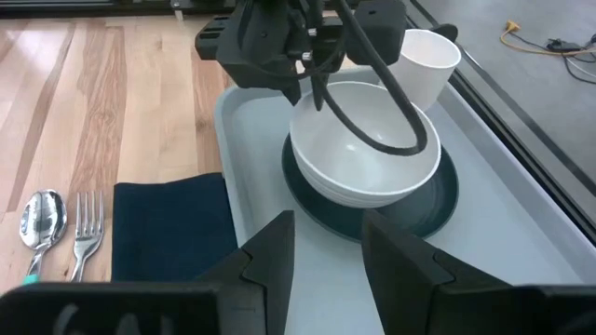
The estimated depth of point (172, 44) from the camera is 50 cm.
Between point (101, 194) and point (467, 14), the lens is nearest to point (101, 194).
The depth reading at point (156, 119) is 39 cm.
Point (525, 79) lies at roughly 227 cm from the camera.
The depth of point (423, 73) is 37 cm.
